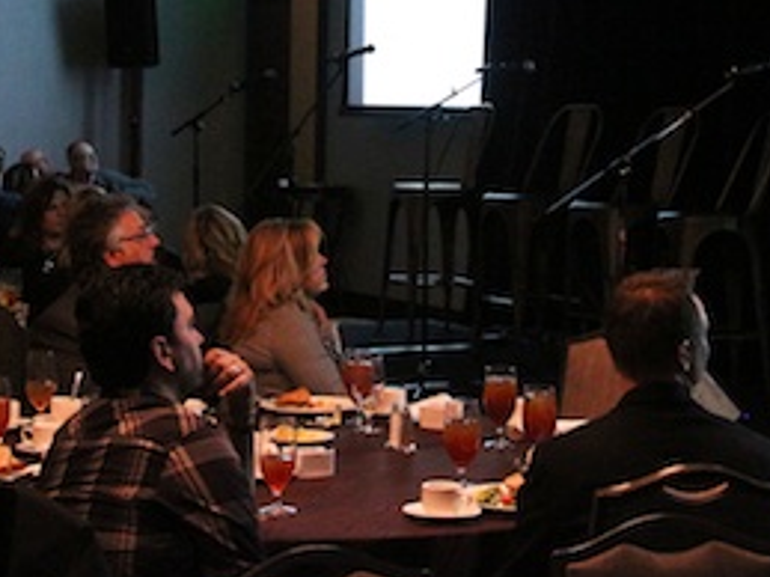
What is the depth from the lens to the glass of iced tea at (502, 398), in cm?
452.7
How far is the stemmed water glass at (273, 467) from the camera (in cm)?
386.9
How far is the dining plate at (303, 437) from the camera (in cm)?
454.1
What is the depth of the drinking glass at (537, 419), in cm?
434.4
